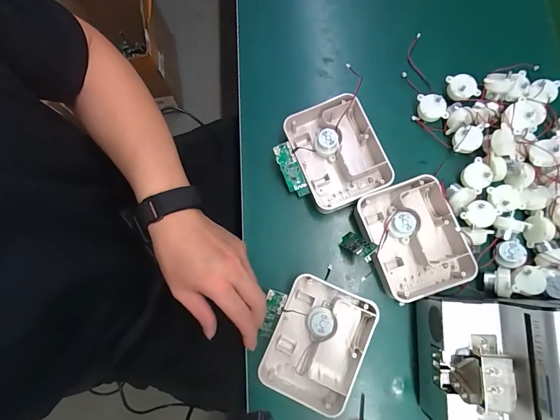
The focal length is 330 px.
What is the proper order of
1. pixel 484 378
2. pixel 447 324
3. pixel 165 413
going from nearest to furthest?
1. pixel 484 378
2. pixel 447 324
3. pixel 165 413

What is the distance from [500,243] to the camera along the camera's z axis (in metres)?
0.386

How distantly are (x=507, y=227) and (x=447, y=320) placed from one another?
145 mm

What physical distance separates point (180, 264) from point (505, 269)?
0.358 m

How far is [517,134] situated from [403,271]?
0.209 metres

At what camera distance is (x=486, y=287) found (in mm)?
380

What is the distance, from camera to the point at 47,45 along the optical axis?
1.013 feet

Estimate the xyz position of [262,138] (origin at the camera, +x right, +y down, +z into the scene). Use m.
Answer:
(-0.024, -0.096, 0.447)

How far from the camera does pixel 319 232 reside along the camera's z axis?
1.404 feet

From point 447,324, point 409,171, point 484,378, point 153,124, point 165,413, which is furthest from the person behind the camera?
point 165,413

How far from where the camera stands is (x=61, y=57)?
1.045 feet

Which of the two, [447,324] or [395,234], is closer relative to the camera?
[447,324]

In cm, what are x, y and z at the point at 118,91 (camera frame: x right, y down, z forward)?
(-17.3, -12.6, 35.4)

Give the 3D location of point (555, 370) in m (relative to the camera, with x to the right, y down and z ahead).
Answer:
(0.211, 0.123, 0.255)

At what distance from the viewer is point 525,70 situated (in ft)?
1.374

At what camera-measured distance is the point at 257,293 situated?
1.110 ft

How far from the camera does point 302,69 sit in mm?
486

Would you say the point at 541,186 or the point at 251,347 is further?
the point at 541,186

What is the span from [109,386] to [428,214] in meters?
0.543

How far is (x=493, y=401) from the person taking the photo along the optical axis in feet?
0.930

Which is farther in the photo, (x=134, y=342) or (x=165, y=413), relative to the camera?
(x=165, y=413)

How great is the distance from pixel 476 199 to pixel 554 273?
116 mm

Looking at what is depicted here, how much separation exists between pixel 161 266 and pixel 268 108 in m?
0.270
